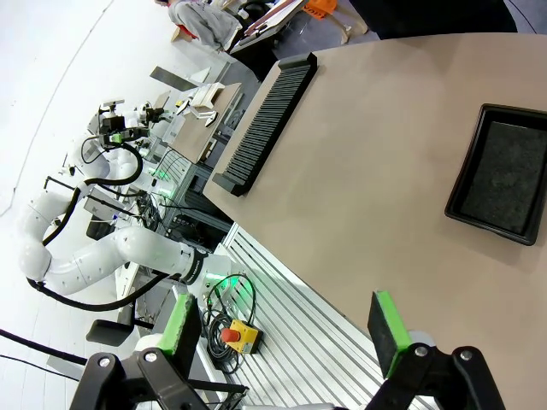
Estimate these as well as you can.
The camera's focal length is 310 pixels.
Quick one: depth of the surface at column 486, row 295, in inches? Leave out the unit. 12.1
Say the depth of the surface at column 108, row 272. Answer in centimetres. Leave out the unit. 80.2
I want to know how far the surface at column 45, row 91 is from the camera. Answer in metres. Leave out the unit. 3.483
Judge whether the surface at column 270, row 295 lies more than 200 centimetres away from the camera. No.
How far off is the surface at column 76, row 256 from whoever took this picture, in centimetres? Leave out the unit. 75.6
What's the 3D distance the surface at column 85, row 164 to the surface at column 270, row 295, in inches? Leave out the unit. 26.8
